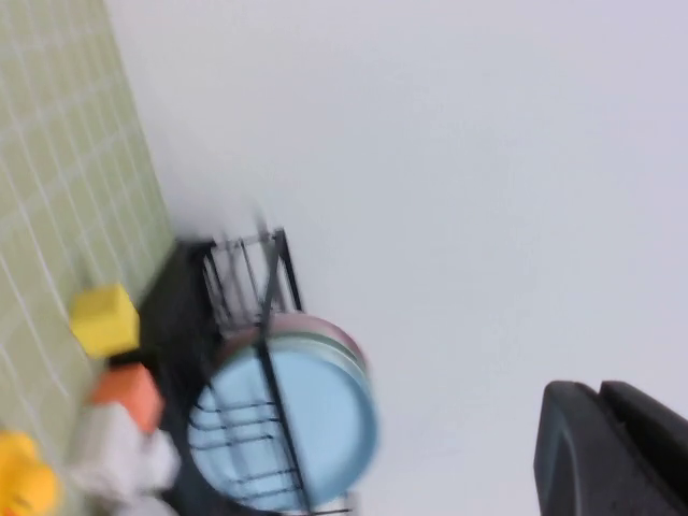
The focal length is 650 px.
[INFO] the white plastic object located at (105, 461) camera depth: 0.44 m
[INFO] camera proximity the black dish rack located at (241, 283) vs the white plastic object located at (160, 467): the white plastic object
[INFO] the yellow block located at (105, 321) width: 0.05 m
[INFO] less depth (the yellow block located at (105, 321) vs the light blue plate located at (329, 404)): the yellow block
